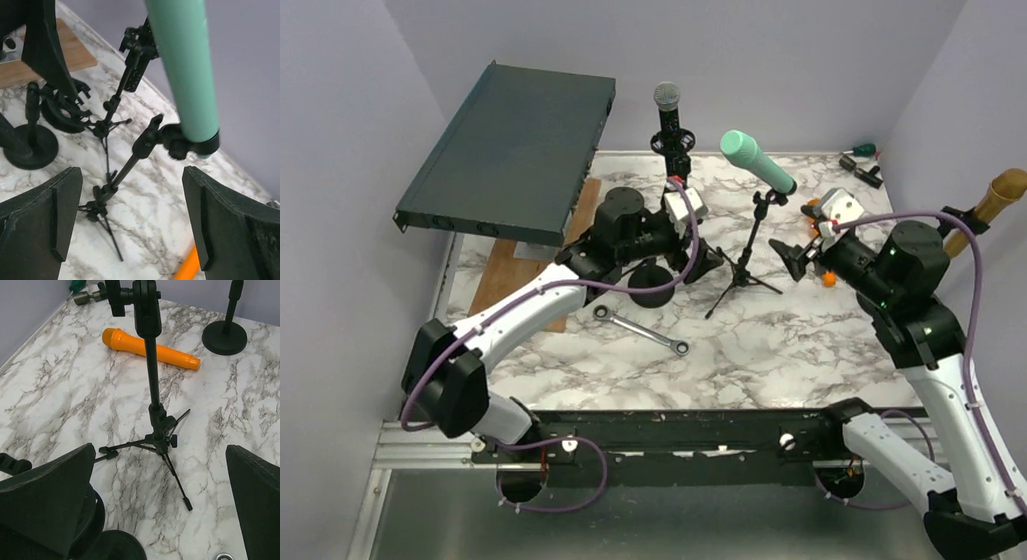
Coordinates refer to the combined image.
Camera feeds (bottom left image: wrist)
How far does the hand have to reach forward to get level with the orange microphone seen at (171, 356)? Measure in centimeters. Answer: Roughly 35 cm.
